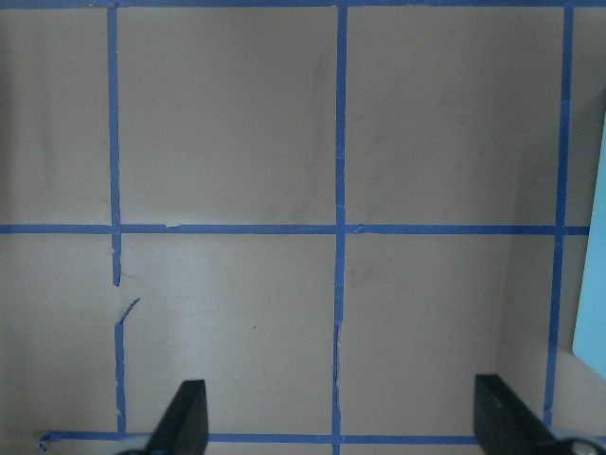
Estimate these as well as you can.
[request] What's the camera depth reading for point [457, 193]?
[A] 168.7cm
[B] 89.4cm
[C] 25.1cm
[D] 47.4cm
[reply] [D]
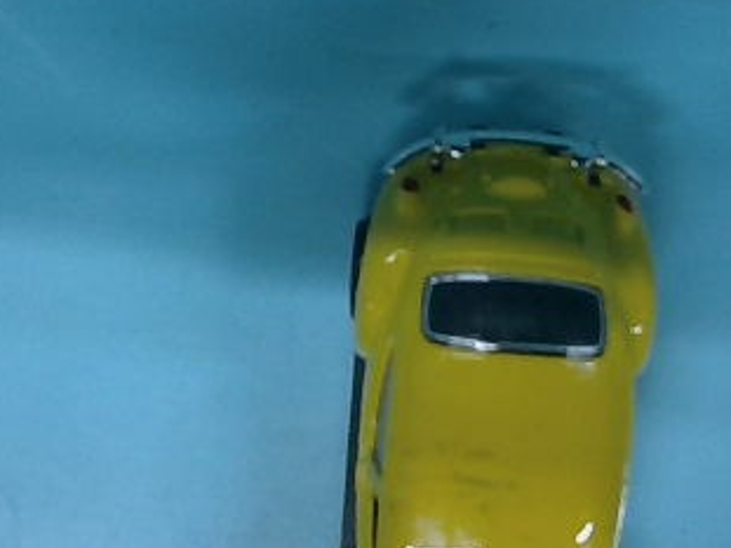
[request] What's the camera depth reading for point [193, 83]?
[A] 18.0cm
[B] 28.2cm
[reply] [A]
